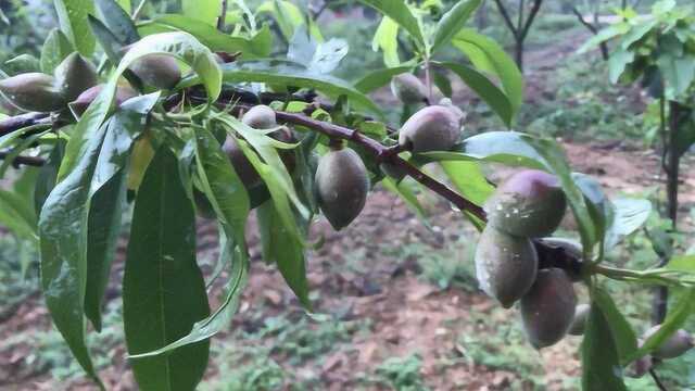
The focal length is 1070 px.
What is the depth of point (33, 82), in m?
0.48
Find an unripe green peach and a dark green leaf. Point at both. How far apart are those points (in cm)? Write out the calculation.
Unripe green peach: pixel (505, 265), depth ≈ 43.8 cm
Dark green leaf: pixel (70, 250), depth ≈ 43.1 cm
Offset in the image plane ≈ 17.6 cm
Depth offset = 43.8 - 43.1 = 0.7 cm
Distance = sqrt(offset in the image plane^2 + depth offset^2) = sqrt(17.6^2 + 0.7^2) = 17.6 cm
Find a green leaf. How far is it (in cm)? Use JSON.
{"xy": [111, 198], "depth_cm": 47.5}
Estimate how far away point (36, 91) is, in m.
0.48
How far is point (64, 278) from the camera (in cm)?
42.9
